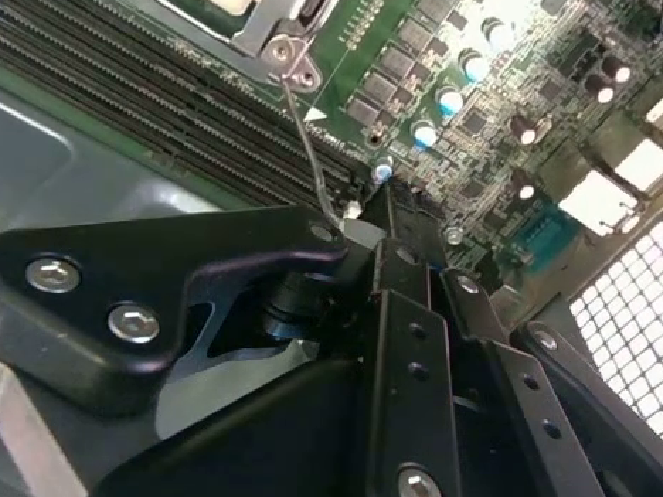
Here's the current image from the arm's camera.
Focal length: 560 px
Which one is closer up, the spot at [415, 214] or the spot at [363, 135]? The spot at [415, 214].
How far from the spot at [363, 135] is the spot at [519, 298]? 0.085 m.
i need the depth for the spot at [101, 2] 0.186 m.
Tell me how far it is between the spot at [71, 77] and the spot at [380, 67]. 0.107 m.
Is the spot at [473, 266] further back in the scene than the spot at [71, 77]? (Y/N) Y.
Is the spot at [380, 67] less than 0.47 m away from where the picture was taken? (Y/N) Y.
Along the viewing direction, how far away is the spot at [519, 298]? 0.210 m.
